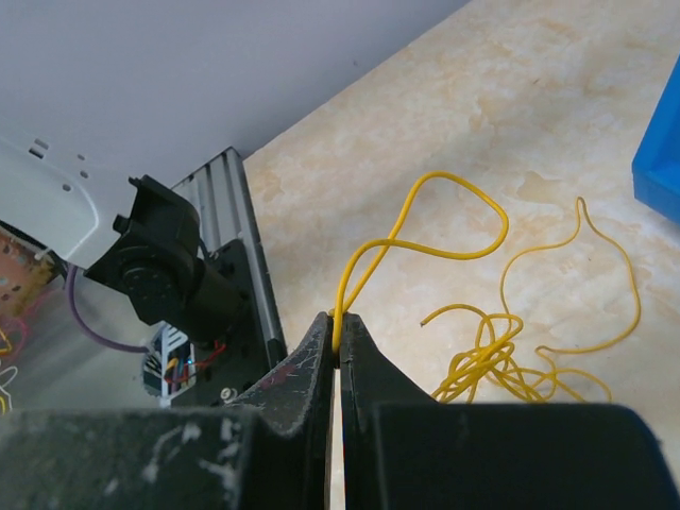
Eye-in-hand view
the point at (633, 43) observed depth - 392 millimetres
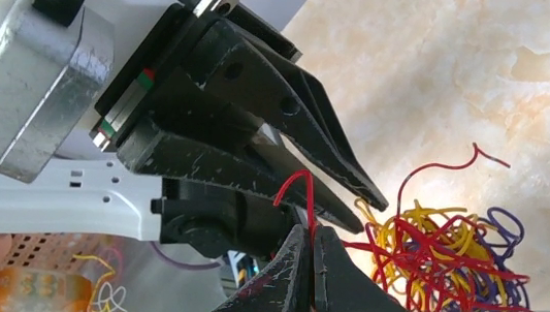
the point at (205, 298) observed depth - 560 millimetres
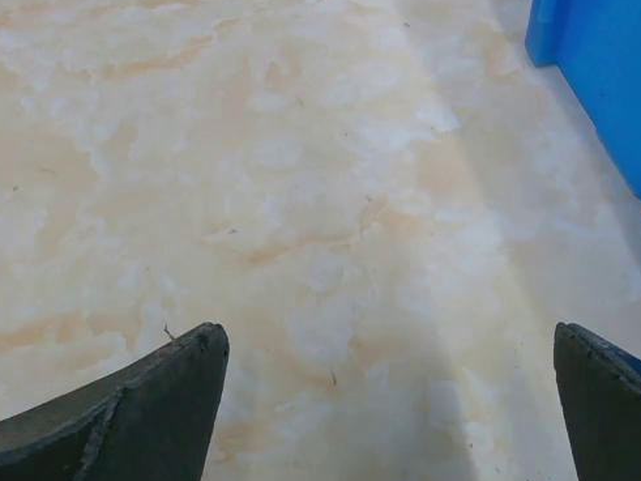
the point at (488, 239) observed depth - 220 millimetres
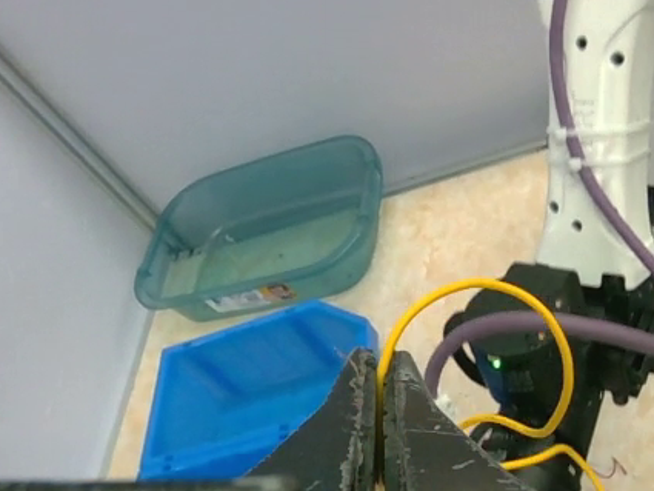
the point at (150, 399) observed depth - 922 millimetres
